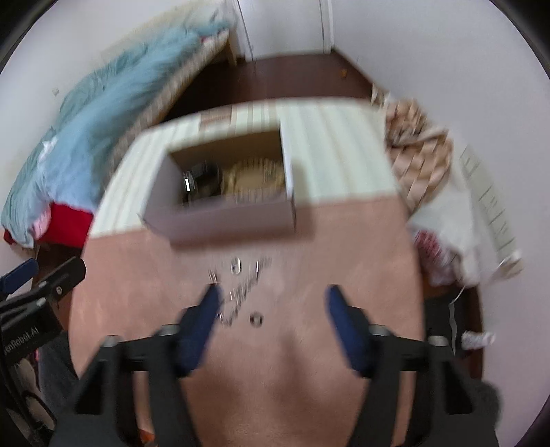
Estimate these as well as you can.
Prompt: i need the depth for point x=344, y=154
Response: around 0.299 metres

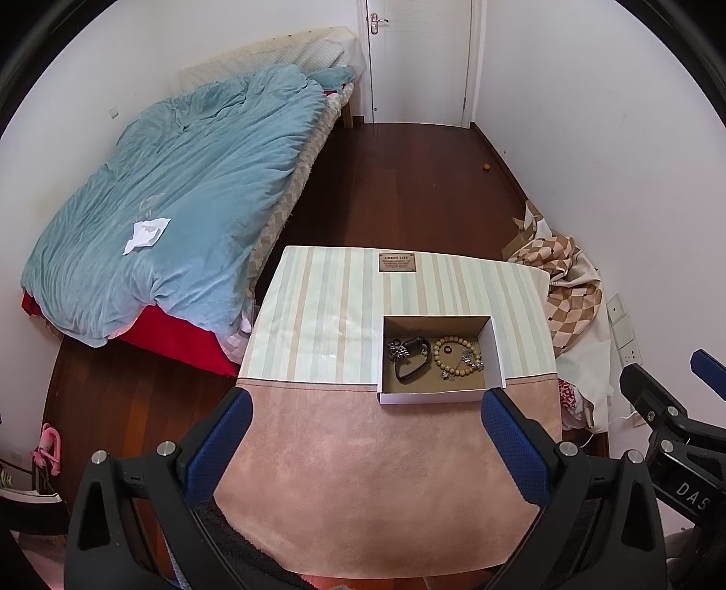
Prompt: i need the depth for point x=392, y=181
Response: around 1.491 metres

